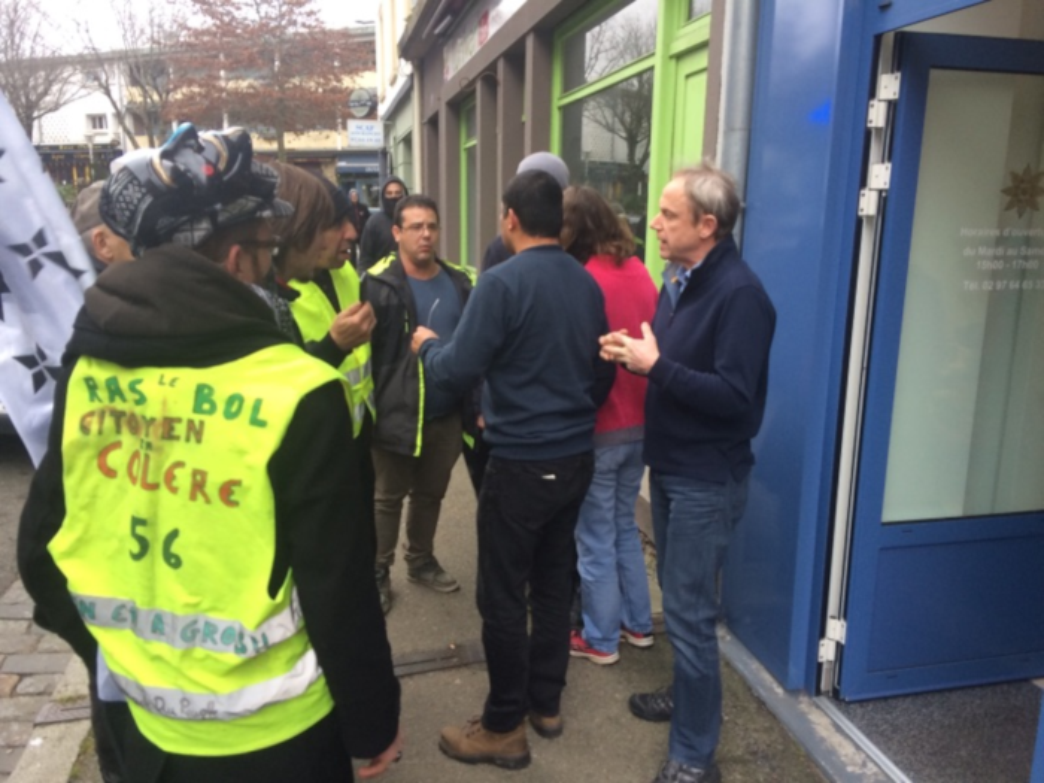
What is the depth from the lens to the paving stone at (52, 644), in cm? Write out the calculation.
Opposite edges: (37, 644), (71, 646)
True size across the view ≈ 15.4 cm
Size in pixels = sqrt((71 - 37)^2 + (646 - 644)^2) = 34 px
Focal length ≈ 840 px
Depth = focal length * true size / size in pixels = 840 * 15.4 / 34 = 380.5 cm
